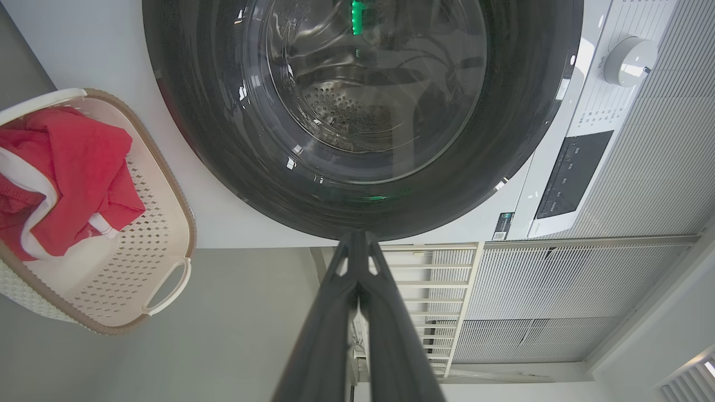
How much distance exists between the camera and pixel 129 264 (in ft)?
1.44

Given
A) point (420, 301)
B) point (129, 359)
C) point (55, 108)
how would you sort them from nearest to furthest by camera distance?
point (55, 108) → point (129, 359) → point (420, 301)

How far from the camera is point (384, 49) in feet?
1.16

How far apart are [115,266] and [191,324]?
298 mm

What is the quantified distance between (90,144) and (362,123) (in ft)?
1.11

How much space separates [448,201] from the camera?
40.1 centimetres

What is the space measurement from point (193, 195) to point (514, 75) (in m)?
0.51

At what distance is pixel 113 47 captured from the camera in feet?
1.11

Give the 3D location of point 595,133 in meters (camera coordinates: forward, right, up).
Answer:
(0.383, 0.345, 0.089)

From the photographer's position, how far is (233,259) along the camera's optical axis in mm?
870

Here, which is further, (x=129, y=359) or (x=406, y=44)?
(x=129, y=359)

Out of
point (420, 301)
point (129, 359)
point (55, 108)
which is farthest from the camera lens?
point (420, 301)

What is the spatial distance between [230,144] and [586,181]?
554 mm

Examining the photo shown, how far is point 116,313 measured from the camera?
14.34 inches

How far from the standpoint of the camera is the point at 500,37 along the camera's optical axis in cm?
29.5

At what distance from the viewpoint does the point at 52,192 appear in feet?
0.90

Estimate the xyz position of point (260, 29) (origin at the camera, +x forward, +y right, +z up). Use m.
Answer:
(0.337, -0.121, 0.208)

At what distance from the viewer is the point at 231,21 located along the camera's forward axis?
1.006 ft

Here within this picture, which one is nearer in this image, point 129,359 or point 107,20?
point 107,20

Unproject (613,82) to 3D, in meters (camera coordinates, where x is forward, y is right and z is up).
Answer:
(0.340, 0.334, 0.147)

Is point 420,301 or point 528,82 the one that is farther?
point 420,301

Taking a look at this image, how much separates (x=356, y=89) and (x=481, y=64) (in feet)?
0.53

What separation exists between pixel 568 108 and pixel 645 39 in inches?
4.24
